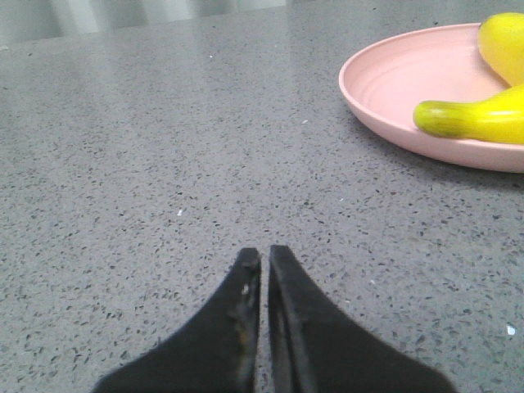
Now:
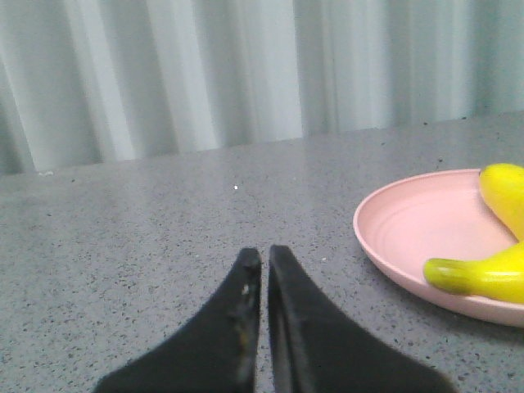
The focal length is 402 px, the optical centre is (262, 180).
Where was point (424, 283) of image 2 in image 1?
[413, 130]
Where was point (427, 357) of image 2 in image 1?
[410, 204]
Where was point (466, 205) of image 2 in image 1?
[461, 63]
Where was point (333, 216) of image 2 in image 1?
[317, 81]
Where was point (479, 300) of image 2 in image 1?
[472, 144]
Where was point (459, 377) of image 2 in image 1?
[442, 221]
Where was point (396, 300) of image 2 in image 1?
[380, 155]
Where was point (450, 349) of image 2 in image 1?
[435, 196]
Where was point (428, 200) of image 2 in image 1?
[421, 58]
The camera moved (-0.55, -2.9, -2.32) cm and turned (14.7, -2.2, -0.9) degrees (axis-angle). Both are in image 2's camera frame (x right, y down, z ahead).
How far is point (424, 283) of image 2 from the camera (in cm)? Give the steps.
Match in image 1: (413, 130)
Lens distortion: small
Corrected for the turn = (413, 130) rotated by (-14.7, 2.2, 0.9) degrees = (431, 236)
Disparity in y = 236 - 283 = -47 px
Pixels from centre = 236 - 180 = 56 px
Depth = (focal length * move down - pixels from centre * move ahead) / disparity = (402 * (-2.9) - 56 * (-2.32)) / (-47) = (-1165.8 - (-129.92)) / (-47) = -1035.88 / (-47) = 22.0 cm
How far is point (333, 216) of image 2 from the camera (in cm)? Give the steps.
Match in image 1: (317, 81)
Lens distortion: small
Corrected for the turn = (317, 81) rotated by (-14.7, 2.2, 0.9) degrees = (332, 187)
Disparity in y = 187 - 216 = -29 px
Pixels from centre = 187 - 180 = 7 px
Depth = (focal length * move down - pixels from centre * move ahead) / disparity = (402 * (-2.9) - 7 * (-2.32)) / (-29) = (-1165.8 - (-16.24)) / (-29) = -1149.56 / (-29) = 39.6 cm
